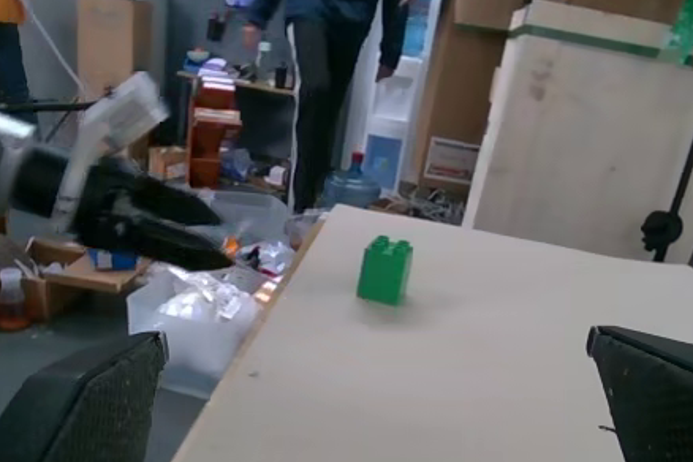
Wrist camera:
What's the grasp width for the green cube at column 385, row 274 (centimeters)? Around 3.4 centimeters
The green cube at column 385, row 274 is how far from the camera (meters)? Around 0.467 meters
